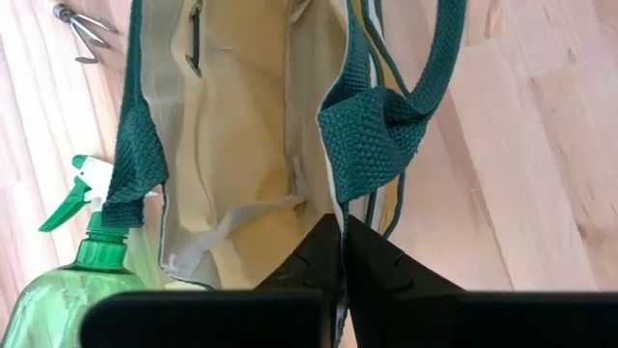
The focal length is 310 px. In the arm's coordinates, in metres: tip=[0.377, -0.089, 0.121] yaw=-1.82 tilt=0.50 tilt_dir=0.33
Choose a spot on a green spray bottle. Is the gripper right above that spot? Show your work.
Green spray bottle: pixel (63, 293)
Going straight down, the gripper lands at: (375, 213)
Error right in the picture ≈ -0.223 m
Error up in the picture ≈ -0.059 m
Picture right, in the arm's axes = (cos(yaw), sin(yaw)) = (cos(-1.82), sin(-1.82)) = (-0.247, -0.969)
Picture up, in the arm's axes = (-sin(yaw), cos(yaw)) = (0.969, -0.247)
Move = error right * picture right + error up * picture up = -0.223 * (-0.247, -0.969) + (-0.059) * (0.969, -0.247) = (-0.002, 0.231) m
Target = tip + move = (0.377, -0.089) + (-0.002, 0.231) = (0.375, 0.142) m
Distance to move = sqrt((-0.002)^2 + 0.231^2) = 0.231 m
Lined up (within 0.02 m)? 0.231 >= 0.02, so no
